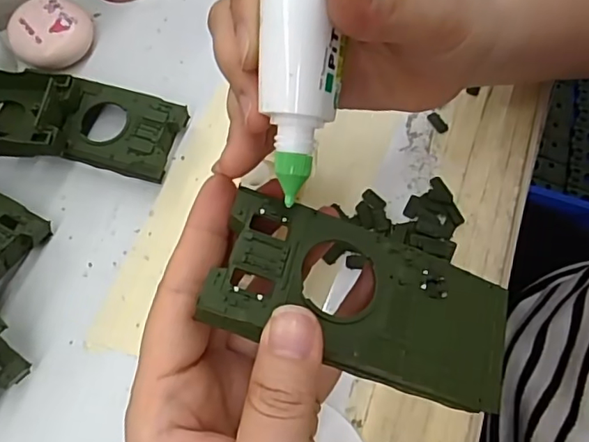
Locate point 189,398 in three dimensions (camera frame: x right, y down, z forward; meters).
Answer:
(-0.032, 0.055, 0.163)

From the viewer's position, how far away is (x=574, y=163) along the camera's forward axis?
39.74 inches

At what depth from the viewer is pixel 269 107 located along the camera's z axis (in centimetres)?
15.8

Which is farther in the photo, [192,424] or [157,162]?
[157,162]

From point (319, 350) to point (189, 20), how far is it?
26.6cm

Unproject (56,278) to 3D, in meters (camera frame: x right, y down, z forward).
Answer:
(-0.127, 0.031, 0.282)

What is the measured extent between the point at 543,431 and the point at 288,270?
0.667 feet

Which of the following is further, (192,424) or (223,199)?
(223,199)

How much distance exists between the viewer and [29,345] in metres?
0.27

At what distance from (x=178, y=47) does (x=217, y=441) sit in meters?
0.26

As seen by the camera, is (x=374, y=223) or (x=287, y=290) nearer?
(x=287, y=290)

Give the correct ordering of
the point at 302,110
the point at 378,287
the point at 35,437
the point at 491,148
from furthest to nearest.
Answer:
the point at 491,148 > the point at 35,437 > the point at 378,287 > the point at 302,110

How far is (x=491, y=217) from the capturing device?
30.2 centimetres

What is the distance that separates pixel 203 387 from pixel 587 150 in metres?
1.04

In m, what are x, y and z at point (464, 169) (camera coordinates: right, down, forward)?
(0.101, -0.031, 0.313)

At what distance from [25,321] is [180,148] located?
12.5cm

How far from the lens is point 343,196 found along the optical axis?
0.30m

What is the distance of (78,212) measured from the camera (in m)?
0.30

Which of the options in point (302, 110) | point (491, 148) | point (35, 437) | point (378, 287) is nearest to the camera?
point (302, 110)

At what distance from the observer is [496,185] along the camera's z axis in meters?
0.31

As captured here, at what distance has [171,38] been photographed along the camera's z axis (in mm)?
341

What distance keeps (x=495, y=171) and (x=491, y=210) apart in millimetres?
26

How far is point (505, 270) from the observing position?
290 millimetres
